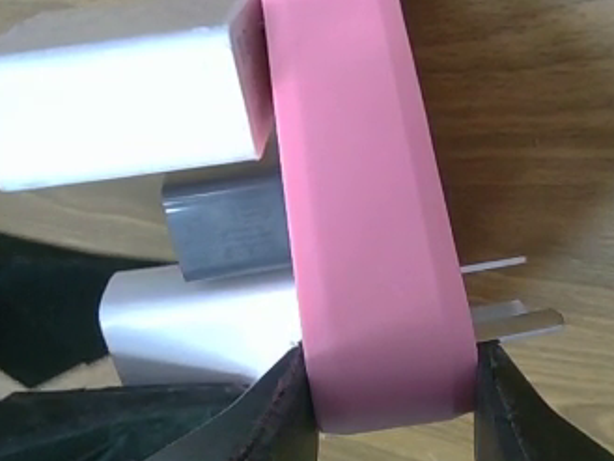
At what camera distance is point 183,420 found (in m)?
0.20

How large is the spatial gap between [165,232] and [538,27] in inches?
7.80

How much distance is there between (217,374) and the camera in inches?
8.31

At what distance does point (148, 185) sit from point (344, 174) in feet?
0.63

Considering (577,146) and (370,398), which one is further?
(577,146)

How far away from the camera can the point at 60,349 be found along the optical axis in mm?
256

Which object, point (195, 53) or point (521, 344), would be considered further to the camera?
point (521, 344)

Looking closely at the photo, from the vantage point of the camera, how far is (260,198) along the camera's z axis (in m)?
0.18

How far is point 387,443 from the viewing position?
30.0 cm

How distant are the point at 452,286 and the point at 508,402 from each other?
3.1cm

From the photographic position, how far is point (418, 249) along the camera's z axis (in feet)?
0.44

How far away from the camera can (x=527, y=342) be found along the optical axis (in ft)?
0.75

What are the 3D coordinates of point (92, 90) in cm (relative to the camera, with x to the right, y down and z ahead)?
(-4.1, -2.7, 15.4)

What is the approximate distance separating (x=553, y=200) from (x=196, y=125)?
0.329 feet

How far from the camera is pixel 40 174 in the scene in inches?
6.39

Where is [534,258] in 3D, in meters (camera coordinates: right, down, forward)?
(0.067, 0.008, 0.211)

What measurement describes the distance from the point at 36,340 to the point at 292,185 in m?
0.14

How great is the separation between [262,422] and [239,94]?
7.3 centimetres

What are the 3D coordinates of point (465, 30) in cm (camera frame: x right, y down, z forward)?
(4.2, -5.3, 19.3)

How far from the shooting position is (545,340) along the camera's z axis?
0.729 feet

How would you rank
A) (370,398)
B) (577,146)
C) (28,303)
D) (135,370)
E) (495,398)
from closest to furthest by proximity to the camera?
(495,398) < (370,398) < (577,146) < (135,370) < (28,303)

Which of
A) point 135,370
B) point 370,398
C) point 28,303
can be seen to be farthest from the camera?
point 28,303
